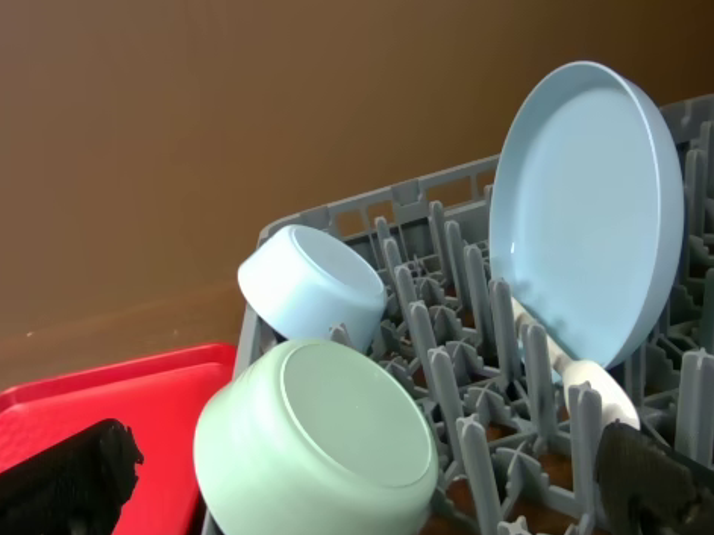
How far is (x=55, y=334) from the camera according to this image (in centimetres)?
65.0

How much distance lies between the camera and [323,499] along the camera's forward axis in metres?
0.187

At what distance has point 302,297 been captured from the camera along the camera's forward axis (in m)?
0.332

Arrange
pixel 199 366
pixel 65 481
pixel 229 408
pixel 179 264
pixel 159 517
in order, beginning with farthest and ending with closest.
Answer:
pixel 179 264
pixel 199 366
pixel 159 517
pixel 229 408
pixel 65 481

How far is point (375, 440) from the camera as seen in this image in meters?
0.218

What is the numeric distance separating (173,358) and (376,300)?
23.8cm

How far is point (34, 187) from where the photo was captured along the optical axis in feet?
1.930

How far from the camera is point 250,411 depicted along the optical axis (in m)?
0.209

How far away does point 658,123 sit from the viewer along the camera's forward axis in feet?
0.705

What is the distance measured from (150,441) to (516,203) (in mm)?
348

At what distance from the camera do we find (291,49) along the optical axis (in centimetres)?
52.7

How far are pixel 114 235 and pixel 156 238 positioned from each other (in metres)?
0.052

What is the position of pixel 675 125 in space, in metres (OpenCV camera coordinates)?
(0.323, -0.145, 0.490)

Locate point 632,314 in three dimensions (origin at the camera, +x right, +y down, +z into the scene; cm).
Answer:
(13.5, 2.3, 23.8)

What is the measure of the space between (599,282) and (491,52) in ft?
1.149

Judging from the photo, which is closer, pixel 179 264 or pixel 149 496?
pixel 149 496

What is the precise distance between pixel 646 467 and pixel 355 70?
524 mm

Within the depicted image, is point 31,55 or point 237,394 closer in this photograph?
point 237,394

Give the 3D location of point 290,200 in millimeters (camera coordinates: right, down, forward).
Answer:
(-81, -82, 604)

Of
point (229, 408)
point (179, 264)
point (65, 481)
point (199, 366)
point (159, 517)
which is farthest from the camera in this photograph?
point (179, 264)

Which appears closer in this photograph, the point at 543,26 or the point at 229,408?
the point at 229,408

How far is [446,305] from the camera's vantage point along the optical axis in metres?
0.434

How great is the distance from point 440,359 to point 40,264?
0.582 meters
